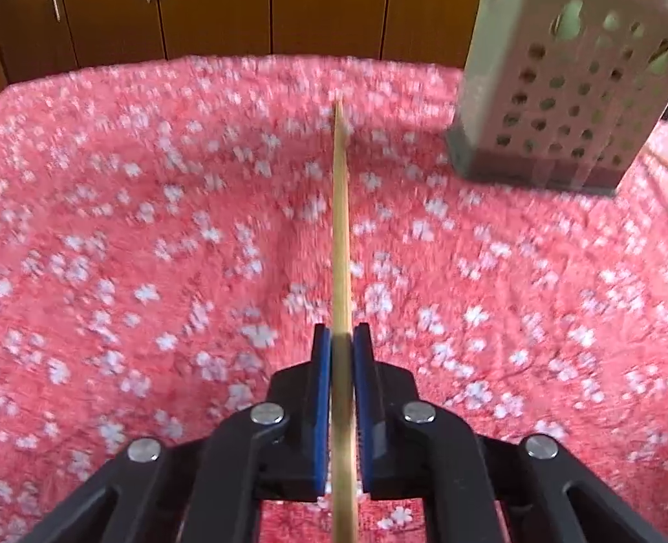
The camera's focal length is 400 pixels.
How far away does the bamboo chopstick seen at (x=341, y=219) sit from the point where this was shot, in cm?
15.7cm.
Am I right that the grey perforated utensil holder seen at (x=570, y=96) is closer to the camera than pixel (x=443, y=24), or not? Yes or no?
Yes.
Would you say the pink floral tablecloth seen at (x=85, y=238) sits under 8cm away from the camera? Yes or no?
No.
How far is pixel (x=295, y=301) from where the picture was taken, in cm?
16.8cm.
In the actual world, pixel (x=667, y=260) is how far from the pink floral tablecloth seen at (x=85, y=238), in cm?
35.2cm.
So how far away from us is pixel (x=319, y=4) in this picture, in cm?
106.1cm.
